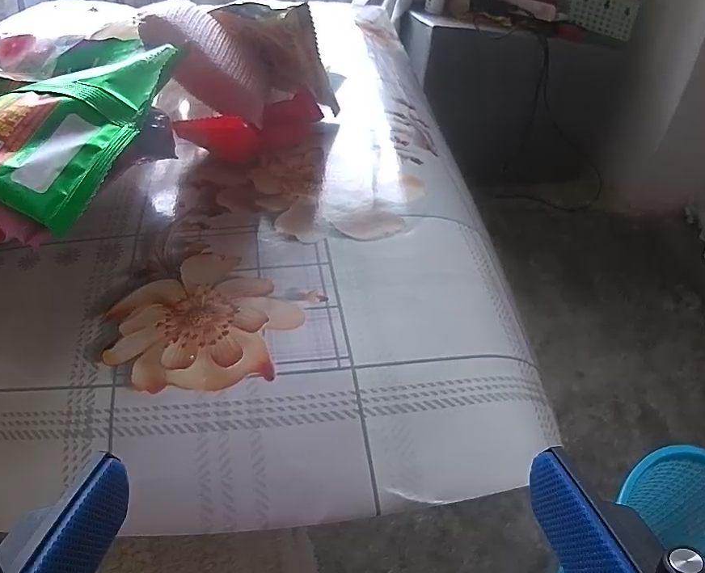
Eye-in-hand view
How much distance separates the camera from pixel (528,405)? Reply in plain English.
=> Roughly 20.7 centimetres from the viewpoint.
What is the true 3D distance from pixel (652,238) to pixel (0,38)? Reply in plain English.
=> Close to 136.2 centimetres.
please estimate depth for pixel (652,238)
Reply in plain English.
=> 114.0 centimetres from the camera.
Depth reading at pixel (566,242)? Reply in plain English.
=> I'd estimate 106.4 centimetres.
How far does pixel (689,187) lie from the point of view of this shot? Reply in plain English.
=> Its depth is about 119.9 centimetres.
